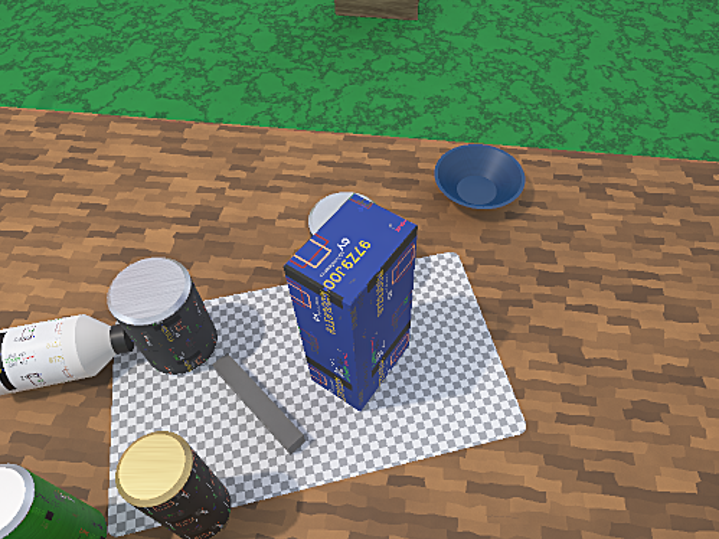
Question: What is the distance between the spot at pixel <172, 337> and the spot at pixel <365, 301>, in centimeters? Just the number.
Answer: 21

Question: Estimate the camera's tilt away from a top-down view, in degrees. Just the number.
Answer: 36

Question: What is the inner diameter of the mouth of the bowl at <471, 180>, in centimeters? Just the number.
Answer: 10

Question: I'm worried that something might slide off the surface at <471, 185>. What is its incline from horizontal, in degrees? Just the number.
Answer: 0

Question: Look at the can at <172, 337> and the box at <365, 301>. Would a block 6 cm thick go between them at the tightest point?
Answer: Yes.

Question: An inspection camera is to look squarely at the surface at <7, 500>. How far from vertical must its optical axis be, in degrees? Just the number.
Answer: 0

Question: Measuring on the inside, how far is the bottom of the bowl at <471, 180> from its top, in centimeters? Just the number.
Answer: 3

